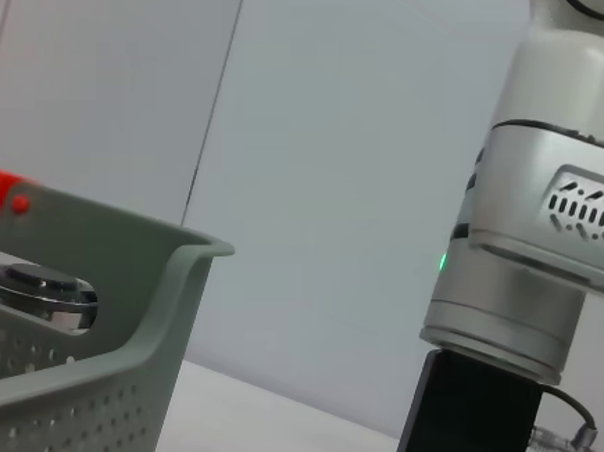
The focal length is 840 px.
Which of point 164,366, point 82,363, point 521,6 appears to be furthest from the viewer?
point 521,6

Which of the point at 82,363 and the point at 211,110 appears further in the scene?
the point at 211,110

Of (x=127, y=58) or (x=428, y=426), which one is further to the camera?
(x=127, y=58)

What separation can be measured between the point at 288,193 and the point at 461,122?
19.6 cm

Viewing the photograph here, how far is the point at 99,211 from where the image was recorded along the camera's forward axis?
1.281 feet

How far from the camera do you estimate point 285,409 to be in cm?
83.4

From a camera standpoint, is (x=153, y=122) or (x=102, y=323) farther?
(x=153, y=122)

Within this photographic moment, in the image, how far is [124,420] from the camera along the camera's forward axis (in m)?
0.300

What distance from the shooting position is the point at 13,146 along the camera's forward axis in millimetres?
699

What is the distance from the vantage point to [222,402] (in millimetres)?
797

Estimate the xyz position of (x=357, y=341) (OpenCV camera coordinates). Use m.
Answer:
(0.057, 0.119, 0.871)

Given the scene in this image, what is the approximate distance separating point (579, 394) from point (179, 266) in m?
0.603

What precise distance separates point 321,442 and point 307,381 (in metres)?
0.131

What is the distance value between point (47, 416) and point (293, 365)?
0.659 meters

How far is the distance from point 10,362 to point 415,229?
0.524m

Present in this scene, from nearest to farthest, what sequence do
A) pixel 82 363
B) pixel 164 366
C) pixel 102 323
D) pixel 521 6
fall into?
pixel 82 363 < pixel 164 366 < pixel 102 323 < pixel 521 6

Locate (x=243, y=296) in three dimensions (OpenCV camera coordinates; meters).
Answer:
(-0.063, 0.076, 0.917)

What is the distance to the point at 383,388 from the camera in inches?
33.84

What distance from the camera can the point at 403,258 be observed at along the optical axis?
858mm

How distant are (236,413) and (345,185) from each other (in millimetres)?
261

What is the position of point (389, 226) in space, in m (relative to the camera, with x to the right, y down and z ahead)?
(0.089, 0.001, 0.864)

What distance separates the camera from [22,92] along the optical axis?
2.265ft

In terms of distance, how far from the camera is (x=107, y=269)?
1.268 ft
